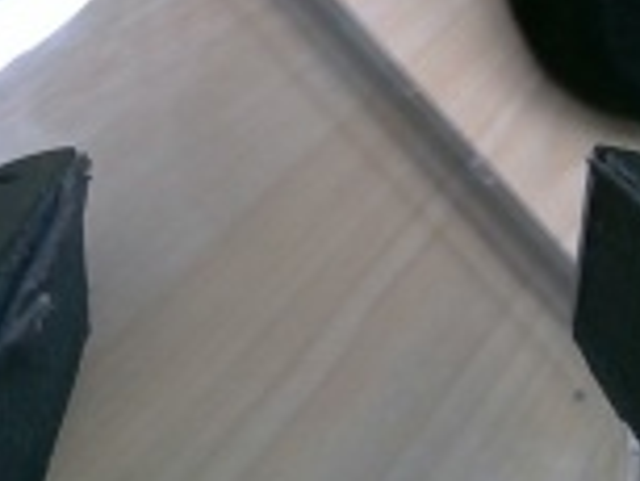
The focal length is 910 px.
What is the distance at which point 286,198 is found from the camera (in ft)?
0.505

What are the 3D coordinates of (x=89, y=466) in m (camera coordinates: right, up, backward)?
(-0.031, -0.030, -0.124)

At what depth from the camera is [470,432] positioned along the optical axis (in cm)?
15.8

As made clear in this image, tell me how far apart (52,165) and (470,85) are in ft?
0.364

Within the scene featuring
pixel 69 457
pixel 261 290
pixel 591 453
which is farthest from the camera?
pixel 591 453

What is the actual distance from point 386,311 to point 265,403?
29 mm

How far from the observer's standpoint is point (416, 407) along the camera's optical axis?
154mm

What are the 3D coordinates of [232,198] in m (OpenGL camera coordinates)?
(-0.015, 0.007, -0.148)

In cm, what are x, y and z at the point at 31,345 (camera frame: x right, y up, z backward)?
(-2.6, -0.9, -8.2)

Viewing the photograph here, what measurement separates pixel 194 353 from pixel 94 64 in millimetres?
49

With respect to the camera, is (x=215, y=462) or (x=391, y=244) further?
(x=391, y=244)

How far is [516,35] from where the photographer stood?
19.8 centimetres

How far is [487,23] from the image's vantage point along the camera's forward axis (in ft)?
0.637

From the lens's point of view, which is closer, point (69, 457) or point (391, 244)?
point (69, 457)

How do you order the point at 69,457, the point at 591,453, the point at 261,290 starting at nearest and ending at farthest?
the point at 69,457 < the point at 261,290 < the point at 591,453

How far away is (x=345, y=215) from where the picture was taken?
0.522 ft

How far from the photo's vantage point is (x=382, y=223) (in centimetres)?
16.2

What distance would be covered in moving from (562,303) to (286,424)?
64 mm

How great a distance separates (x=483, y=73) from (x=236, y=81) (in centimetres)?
5.9

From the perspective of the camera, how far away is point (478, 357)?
16.3 centimetres

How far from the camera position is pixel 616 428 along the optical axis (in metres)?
0.172
